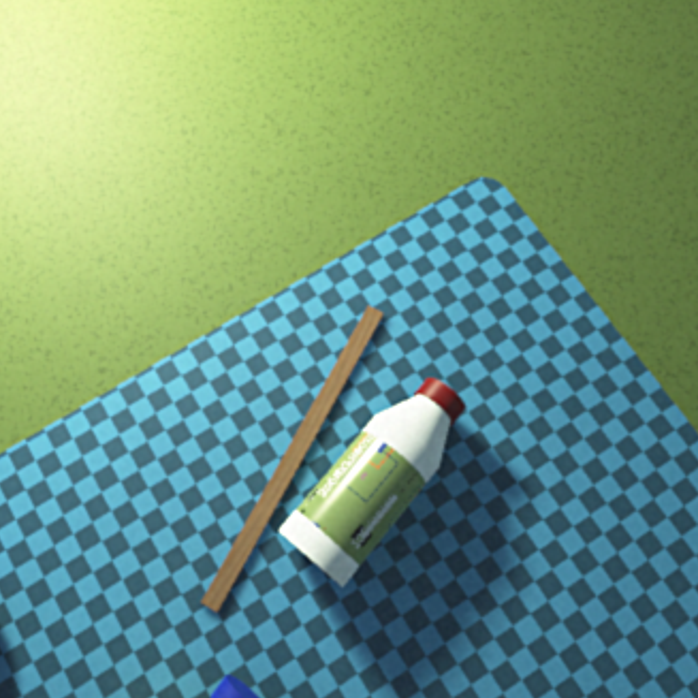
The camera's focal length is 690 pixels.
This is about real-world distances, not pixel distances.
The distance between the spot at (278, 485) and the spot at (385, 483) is 7.6 centimeters.
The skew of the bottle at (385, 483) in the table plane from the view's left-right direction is 50°.
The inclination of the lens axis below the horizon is 73°.
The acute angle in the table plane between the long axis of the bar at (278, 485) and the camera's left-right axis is 62°.
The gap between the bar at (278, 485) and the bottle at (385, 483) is 1.5 centimeters.
